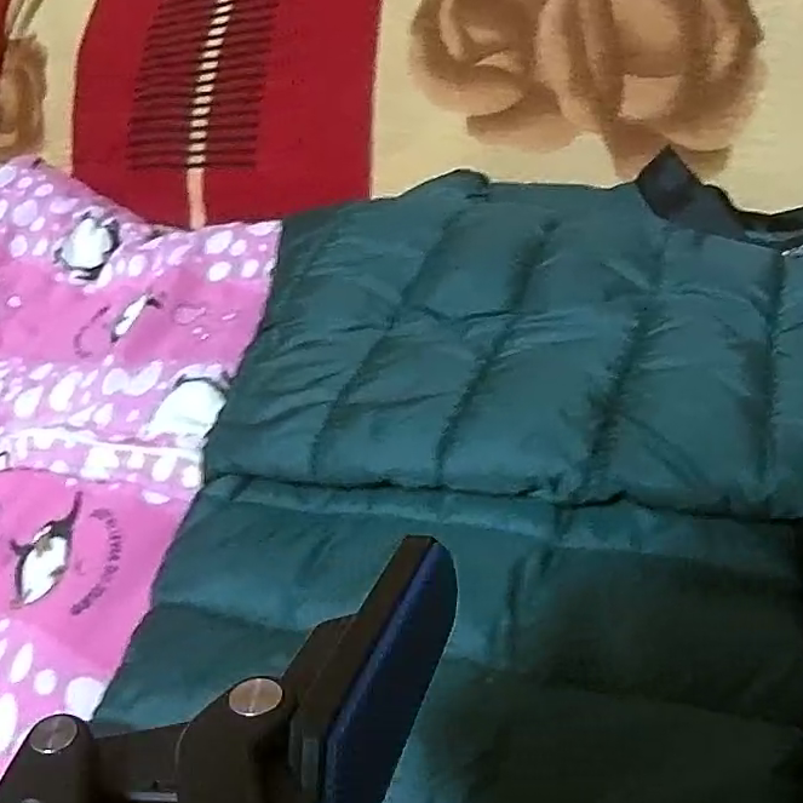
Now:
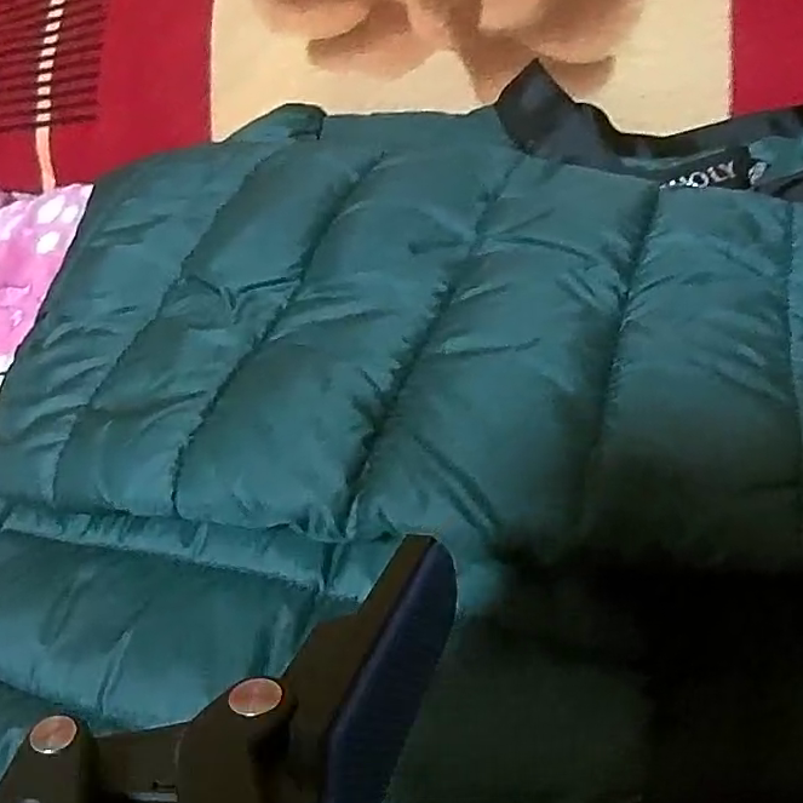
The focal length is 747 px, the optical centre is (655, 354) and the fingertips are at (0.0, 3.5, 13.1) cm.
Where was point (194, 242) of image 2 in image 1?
[410, 278]
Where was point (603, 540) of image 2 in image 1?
[782, 498]
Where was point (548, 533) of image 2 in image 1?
[742, 492]
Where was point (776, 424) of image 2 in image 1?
out of view
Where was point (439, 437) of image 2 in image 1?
[657, 425]
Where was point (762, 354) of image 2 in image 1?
out of view
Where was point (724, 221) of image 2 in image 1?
out of view
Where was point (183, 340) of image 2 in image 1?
[422, 353]
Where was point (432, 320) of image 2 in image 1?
[634, 346]
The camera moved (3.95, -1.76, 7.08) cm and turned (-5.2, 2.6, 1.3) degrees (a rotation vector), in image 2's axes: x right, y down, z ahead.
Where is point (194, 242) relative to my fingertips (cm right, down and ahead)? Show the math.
In image 1: (410, 278)
Lens distortion: too large to triangulate
Depth ≈ 21.2 cm
Right of the camera ≈ -15.3 cm
Down from the camera ≈ -3.7 cm
Offset = (right, down, depth) - fingertips = (-15.3, -3.7, 21.2) - (0.0, 3.5, 13.1) = (-15.3, -7.2, 8.1) cm
Would the fingertips close on that exact spot? no
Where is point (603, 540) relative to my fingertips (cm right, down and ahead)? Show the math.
In image 1: (782, 498)
Lens distortion: small
With the camera's turn undone = (782, 498) rotated by (5.2, -2.6, -1.3) degrees = (748, 426)
Shift in x = 748 - 603 = 145 px
Pixels from centre = 748 - 655 = 93 px
Depth = (focal length × move right - pixels from centre × move ahead) / shift = (747 × 3.95 - 93 × 7.08) / 145 = (2950.65 - 658.44) / 145 = 2292.21 / 145 = 15.8 cm
Right of the camera = (x - centre x) × depth / focal length = (603 - 655) × 15.8 / 747 = -1.1 cm
Down from the camera = (y - centre y) × depth / focal length = (540 - 354) × 15.8 / 747 = 3.9 cm
Offset = (right, down, depth) - fingertips = (-1.1, 3.9, 15.8) - (0.0, 3.5, 13.1) = (-1.1, 0.4, 2.7) cm
Would the fingertips close on that exact spot? no
